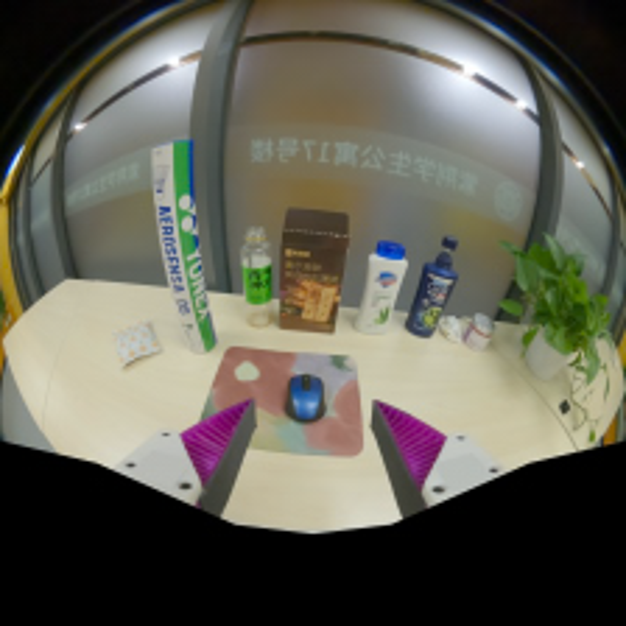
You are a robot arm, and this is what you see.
pixel [286, 124] depth - 45.1 cm
pixel [493, 387] depth estimate - 41.2 cm
camera-to-pixel [163, 191] distance - 25.9 cm
est. distance pixel [493, 387] to pixel [286, 124] - 76.9 cm
pixel [336, 216] → pixel [163, 191] length - 27.7 cm
measured depth of pixel [415, 115] - 39.9 cm
estimated 3D distance, pixel [415, 115] to pixel [180, 210] - 55.6 cm
